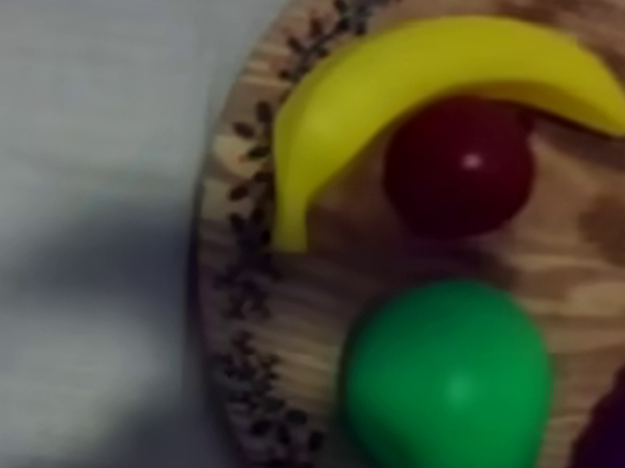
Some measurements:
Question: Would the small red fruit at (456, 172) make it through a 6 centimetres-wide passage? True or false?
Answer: True.

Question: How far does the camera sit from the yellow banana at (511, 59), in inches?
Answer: 10.0

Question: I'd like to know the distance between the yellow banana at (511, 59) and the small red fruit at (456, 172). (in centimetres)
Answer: 4.7

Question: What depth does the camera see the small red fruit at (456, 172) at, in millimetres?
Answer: 246

